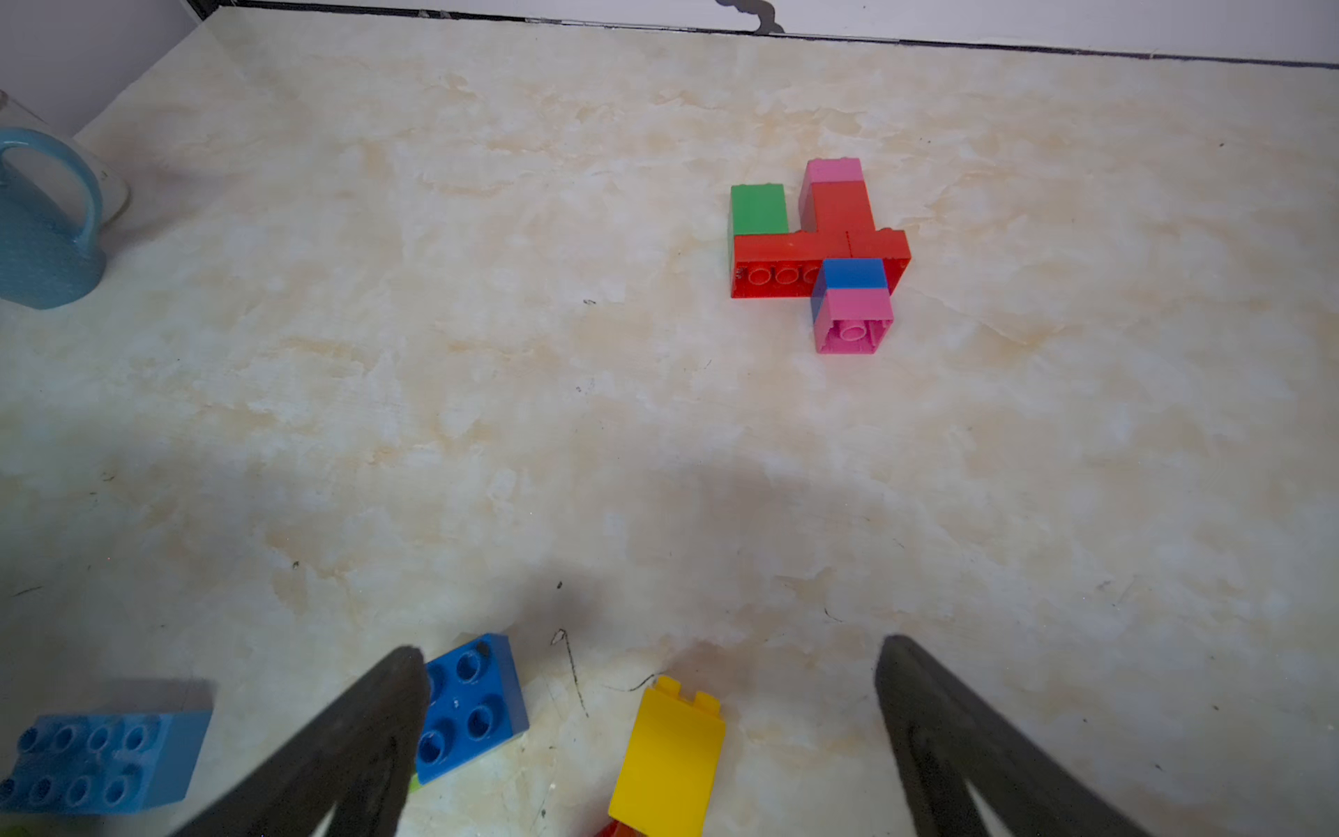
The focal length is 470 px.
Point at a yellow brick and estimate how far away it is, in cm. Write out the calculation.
Location: (662, 792)
Endpoints: (628, 748), (714, 774)
Span in the image = √((714 − 628)² + (774 − 748)²) = 90 px
True span ≈ 3.1 cm
Depth = focal length × true span / span in the image = 470 × 3.1 / 90 = 16.2 cm
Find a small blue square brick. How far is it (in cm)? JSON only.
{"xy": [476, 707], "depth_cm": 15.3}
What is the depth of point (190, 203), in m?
0.374
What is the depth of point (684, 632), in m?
0.213
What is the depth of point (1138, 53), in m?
0.391
